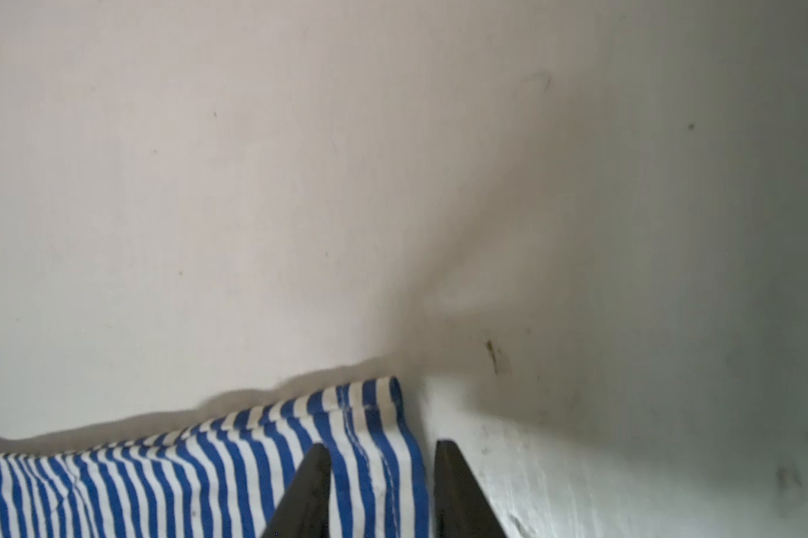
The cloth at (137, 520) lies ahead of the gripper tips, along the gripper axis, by 29 millimetres.
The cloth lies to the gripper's left.
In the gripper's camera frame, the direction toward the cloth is down.
